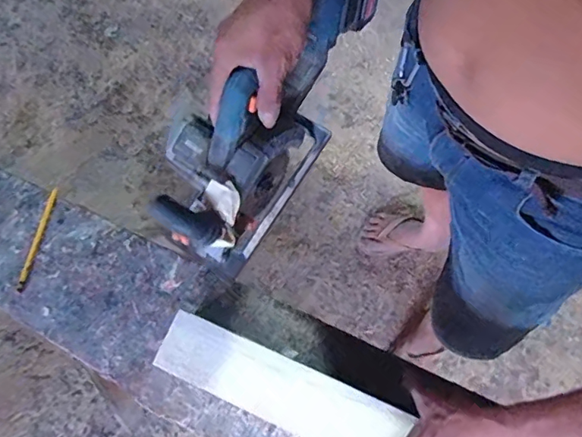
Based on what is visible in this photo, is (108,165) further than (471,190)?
Yes

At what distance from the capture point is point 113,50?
1.64m

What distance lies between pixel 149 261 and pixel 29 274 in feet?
0.59

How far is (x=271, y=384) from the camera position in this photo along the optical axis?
639 mm

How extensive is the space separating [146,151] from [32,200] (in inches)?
30.03

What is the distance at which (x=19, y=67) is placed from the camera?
1630 mm

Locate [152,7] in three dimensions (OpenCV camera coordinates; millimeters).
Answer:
(-477, -729, 1662)

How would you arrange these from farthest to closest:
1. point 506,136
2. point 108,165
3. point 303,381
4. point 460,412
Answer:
1. point 108,165
2. point 303,381
3. point 460,412
4. point 506,136

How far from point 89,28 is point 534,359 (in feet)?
5.62

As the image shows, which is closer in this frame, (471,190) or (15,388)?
(471,190)

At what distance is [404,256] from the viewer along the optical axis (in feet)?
4.46

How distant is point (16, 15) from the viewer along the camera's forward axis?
1674 mm

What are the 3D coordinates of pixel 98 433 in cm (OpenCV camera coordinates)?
(-49.5, 55.0, 132.7)

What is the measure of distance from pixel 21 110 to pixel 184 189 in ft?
2.00

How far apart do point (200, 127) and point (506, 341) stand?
0.57 metres

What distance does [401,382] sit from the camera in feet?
2.13

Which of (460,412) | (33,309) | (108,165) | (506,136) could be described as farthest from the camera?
(108,165)

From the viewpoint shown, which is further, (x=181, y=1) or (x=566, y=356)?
(x=181, y=1)

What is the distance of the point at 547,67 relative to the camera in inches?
13.28

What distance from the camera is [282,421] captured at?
630 millimetres

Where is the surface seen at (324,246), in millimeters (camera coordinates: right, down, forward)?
(96, 77, 1415)

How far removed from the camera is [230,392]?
638mm

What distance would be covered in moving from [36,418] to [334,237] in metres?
0.91
